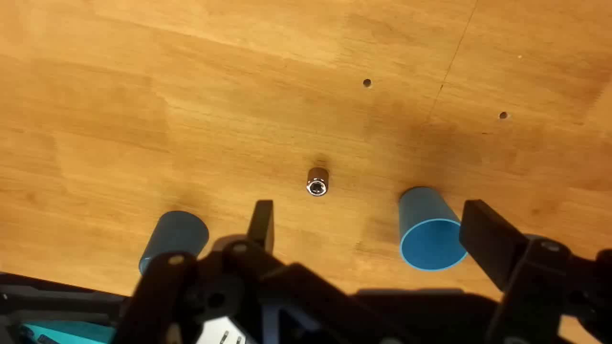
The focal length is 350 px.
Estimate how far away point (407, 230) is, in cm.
39.5
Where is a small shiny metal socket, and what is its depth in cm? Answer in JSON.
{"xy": [317, 184], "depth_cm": 43.6}
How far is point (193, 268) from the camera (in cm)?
10.5
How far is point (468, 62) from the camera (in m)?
0.37
